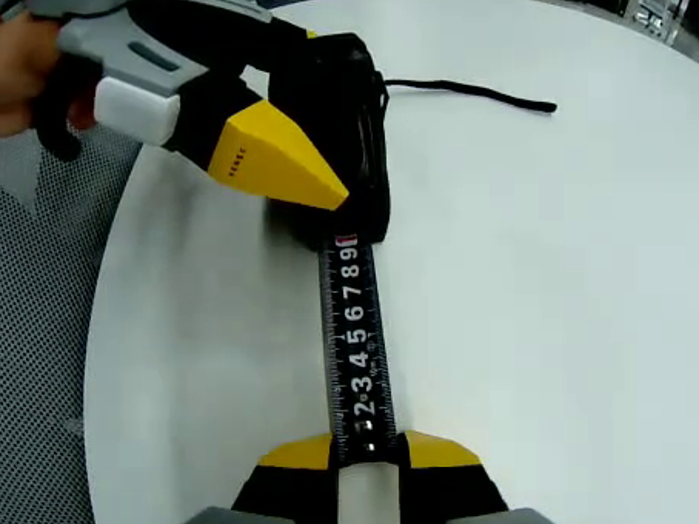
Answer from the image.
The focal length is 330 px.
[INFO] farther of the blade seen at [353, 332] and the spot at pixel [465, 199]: the spot at pixel [465, 199]
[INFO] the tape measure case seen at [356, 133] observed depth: 114mm
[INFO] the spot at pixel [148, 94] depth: 80mm
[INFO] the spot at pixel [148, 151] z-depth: 236mm
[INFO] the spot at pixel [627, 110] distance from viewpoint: 200mm
